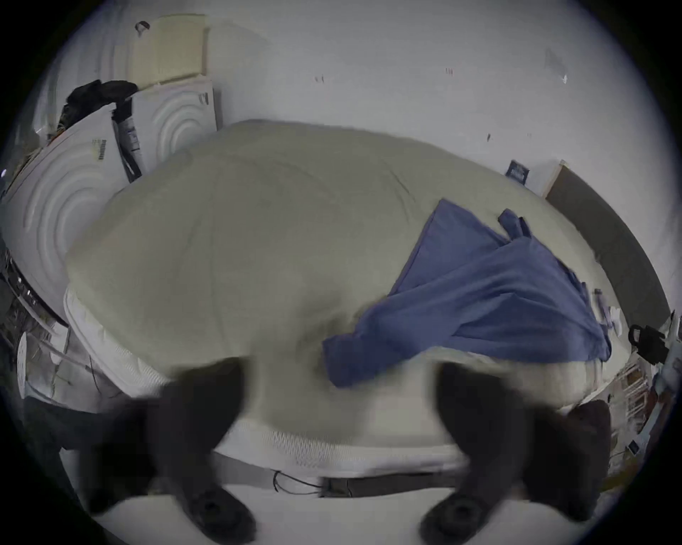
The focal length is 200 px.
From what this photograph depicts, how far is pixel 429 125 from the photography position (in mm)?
813

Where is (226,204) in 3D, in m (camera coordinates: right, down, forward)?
(-0.200, -0.120, 0.300)

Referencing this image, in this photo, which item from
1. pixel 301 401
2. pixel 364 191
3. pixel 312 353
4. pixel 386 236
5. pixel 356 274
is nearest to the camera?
pixel 301 401

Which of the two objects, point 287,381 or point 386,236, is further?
point 386,236

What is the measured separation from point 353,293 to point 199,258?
0.205m

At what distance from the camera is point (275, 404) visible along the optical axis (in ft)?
0.460

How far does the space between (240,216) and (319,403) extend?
0.912 feet

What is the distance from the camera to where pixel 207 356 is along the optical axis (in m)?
0.153

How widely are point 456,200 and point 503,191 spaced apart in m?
0.442

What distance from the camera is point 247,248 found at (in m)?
0.243

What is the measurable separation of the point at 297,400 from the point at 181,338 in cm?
13.3

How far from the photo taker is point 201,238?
24.6 cm

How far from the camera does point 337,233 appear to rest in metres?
0.276

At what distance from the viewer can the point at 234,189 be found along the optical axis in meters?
0.331

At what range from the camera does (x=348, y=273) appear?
0.234 m

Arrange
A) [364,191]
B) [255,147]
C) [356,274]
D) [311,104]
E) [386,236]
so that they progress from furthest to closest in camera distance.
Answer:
[311,104], [255,147], [364,191], [386,236], [356,274]

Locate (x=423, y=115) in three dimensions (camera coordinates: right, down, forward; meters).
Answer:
(0.428, -0.821, 0.778)

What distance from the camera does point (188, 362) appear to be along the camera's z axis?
14.4 centimetres

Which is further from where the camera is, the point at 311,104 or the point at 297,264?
the point at 311,104

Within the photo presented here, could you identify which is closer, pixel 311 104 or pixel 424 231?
pixel 424 231

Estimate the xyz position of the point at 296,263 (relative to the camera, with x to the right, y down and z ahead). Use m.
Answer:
(-0.053, -0.012, 0.236)

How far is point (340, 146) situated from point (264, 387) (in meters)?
0.655

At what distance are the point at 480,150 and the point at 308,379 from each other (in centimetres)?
133.6
